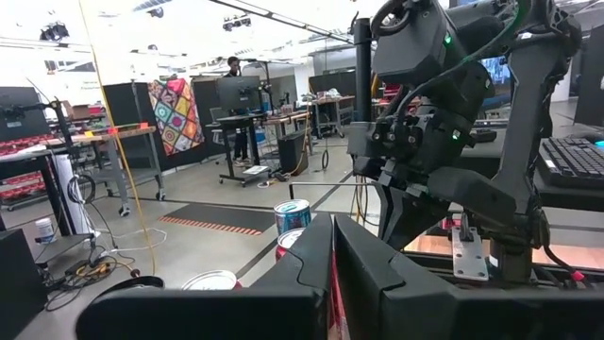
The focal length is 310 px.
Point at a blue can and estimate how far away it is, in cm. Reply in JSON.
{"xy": [293, 211], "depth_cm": 43.4}
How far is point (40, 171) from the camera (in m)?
2.575
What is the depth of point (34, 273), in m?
1.985
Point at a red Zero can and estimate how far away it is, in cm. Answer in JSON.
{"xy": [217, 280], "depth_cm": 30.5}
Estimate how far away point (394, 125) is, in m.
0.264
